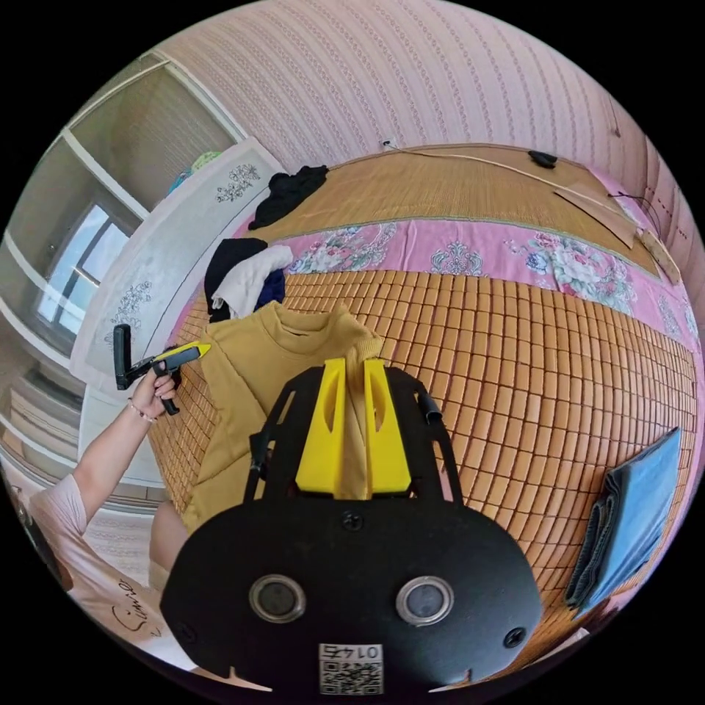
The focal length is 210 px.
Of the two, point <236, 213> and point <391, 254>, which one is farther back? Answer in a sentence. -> It would be point <236, 213>.
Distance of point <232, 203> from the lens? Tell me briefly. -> About 0.896 m from the camera.
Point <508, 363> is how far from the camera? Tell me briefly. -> Roughly 0.227 m from the viewpoint.
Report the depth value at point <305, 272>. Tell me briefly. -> Roughly 0.496 m.
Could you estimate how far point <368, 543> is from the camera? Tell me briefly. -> 0.038 m or so.
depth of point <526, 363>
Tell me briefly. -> Close to 0.215 m.
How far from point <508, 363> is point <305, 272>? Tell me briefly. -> Approximately 0.484 m.
